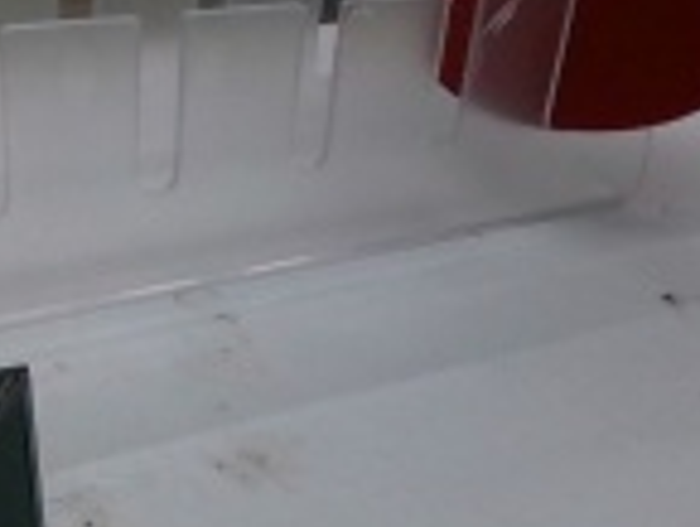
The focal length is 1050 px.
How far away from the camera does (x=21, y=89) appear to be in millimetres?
225

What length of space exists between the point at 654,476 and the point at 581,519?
0.90 inches

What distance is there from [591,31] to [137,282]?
13.5 centimetres

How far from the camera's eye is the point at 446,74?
0.284 m

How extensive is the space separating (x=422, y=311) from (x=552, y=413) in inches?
1.91

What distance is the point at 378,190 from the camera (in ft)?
0.929

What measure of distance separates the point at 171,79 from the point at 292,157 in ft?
0.125

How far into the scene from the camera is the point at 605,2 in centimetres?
28.0

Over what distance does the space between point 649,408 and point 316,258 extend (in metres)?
0.097

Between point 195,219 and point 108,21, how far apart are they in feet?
0.174

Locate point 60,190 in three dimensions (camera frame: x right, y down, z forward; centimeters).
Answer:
(-6.5, -1.6, 23.9)

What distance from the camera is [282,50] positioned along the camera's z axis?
9.90 inches

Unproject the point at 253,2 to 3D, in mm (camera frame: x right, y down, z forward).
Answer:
(-25, -67, 280)

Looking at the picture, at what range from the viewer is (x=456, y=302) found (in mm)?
269

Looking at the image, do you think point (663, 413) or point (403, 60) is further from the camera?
point (403, 60)

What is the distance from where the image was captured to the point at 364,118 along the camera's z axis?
0.271 meters

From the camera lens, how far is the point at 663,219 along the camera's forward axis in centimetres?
32.0

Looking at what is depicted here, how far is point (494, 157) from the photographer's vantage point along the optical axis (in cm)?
29.6

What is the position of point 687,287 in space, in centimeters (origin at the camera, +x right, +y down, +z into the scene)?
(9.1, 0.7, 28.3)
